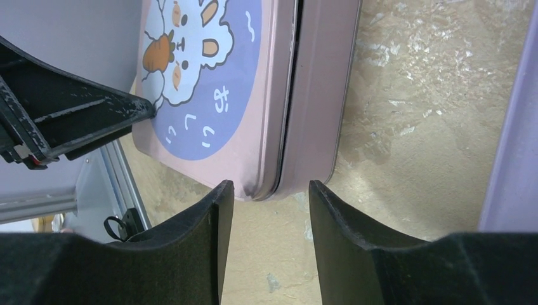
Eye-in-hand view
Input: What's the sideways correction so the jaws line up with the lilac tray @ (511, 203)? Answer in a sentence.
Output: Measured left/right from the fingertips, the lilac tray @ (511, 203) sits 116 mm to the right.
